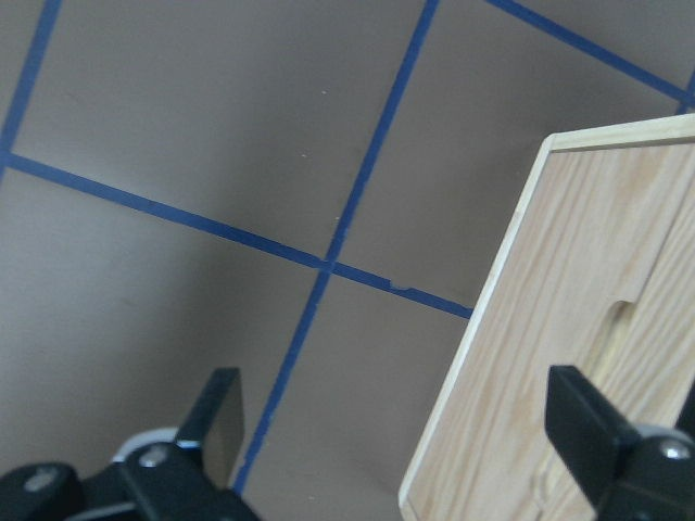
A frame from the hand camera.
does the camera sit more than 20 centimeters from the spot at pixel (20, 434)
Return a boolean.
true

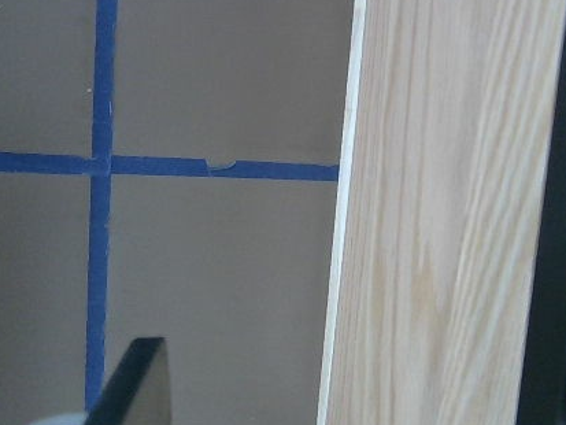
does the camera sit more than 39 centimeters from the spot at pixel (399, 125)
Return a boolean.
false

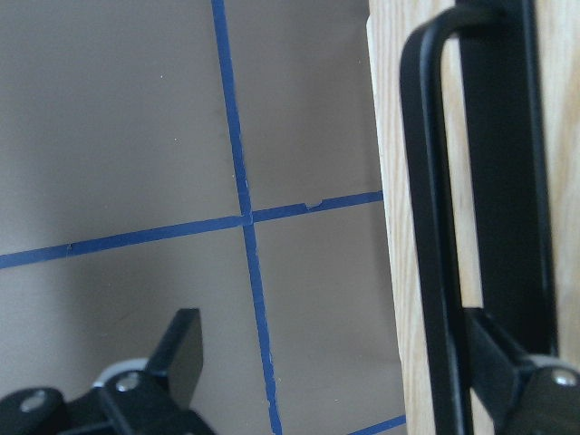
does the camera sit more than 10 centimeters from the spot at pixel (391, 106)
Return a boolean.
true

